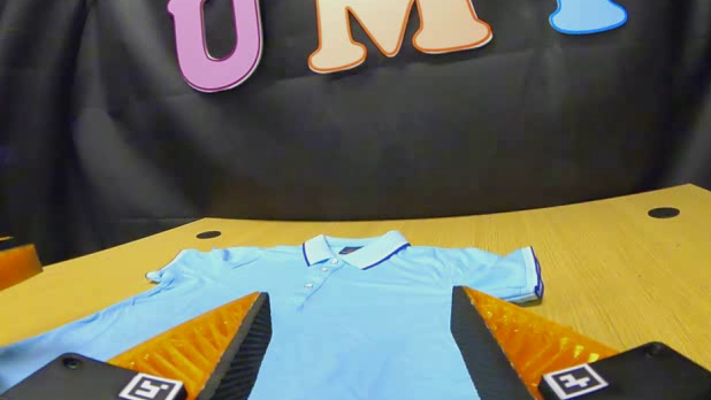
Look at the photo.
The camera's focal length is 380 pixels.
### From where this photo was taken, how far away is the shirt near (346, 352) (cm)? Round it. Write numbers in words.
thirty-one centimetres

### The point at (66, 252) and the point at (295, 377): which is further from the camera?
the point at (66, 252)

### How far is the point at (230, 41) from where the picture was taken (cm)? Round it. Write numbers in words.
seventy centimetres

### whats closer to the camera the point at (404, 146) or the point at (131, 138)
the point at (404, 146)

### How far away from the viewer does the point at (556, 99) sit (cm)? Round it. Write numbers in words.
fifty-nine centimetres

